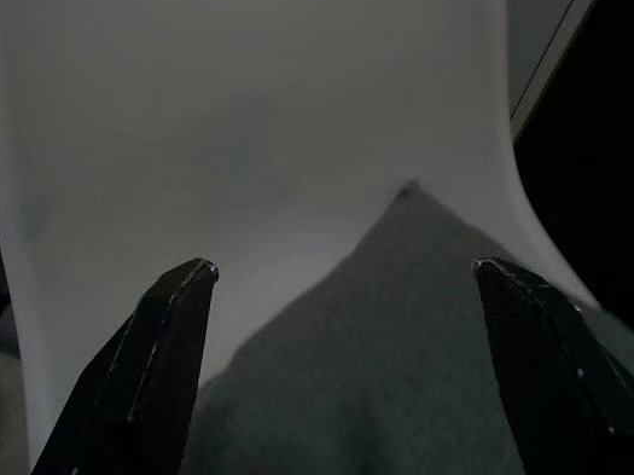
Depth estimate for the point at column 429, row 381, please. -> 28.1 cm
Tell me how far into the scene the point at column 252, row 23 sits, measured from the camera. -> 32.8 cm
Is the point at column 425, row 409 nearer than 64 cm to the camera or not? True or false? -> true
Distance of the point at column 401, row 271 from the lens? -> 33.5 cm
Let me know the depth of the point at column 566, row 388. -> 7.5 cm
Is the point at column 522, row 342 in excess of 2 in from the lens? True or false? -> true
